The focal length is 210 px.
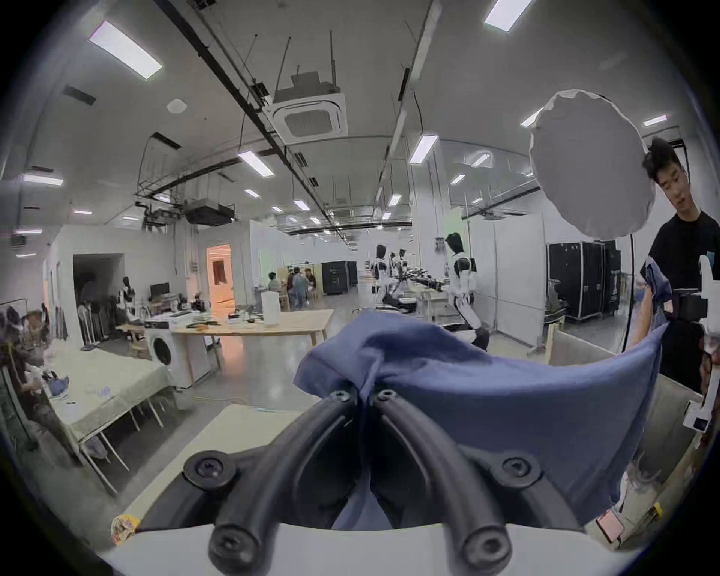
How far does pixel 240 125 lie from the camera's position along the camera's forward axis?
3.03m

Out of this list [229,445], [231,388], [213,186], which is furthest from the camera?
[213,186]

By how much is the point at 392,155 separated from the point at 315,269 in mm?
4542

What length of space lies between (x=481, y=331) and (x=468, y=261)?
888 mm

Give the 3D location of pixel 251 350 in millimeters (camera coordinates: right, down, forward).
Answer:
(-1904, 1072, 3309)

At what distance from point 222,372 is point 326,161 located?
686.3 cm

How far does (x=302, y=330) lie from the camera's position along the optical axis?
1725 mm

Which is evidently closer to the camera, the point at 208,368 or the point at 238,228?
the point at 208,368

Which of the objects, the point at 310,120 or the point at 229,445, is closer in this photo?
the point at 229,445

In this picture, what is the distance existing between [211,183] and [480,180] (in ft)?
31.71

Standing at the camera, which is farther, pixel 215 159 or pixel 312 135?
pixel 215 159

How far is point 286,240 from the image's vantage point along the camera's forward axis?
7.41 m

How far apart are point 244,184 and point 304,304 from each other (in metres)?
4.93

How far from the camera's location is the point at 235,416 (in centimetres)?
94.5

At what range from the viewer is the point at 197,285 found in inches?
240.07

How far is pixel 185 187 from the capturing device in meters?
4.98

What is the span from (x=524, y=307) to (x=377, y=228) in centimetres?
598.5

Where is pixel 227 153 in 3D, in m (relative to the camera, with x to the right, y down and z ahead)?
(-3.090, -3.161, 3.679)

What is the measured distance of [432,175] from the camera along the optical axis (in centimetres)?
536.7

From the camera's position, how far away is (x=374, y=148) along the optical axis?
578.7 cm

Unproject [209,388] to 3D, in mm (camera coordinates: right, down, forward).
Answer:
(-1755, 1164, 1904)

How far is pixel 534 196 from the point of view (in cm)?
557.1

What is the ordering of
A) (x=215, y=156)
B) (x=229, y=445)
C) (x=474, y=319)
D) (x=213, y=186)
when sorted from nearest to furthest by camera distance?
1. (x=229, y=445)
2. (x=474, y=319)
3. (x=215, y=156)
4. (x=213, y=186)
